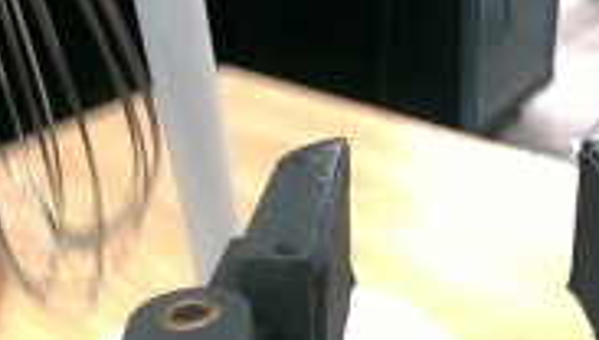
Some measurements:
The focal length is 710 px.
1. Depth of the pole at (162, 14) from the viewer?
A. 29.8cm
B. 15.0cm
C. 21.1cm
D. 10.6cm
C.
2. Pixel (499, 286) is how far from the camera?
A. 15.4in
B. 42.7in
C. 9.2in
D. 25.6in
A.
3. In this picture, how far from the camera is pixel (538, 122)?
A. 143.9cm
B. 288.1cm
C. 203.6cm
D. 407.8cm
C.
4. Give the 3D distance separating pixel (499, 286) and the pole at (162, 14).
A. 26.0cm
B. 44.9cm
A.
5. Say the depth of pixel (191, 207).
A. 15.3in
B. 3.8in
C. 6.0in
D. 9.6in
D.
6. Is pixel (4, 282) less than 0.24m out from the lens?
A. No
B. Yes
A.
